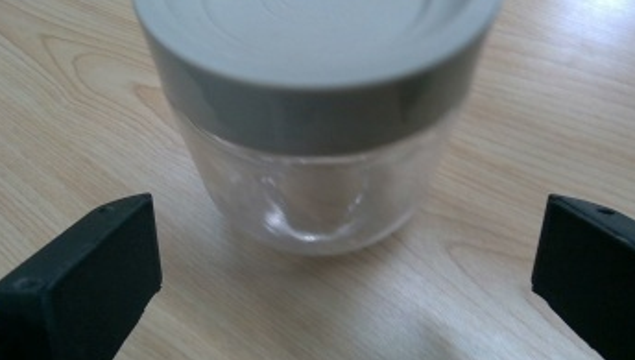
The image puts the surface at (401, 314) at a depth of 0.131 m.
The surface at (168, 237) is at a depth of 0.147 m.
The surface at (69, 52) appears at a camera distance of 0.203 m.
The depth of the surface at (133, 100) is 0.185 m.
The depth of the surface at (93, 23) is 0.216 m.
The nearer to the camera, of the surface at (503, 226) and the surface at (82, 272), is the surface at (82, 272).
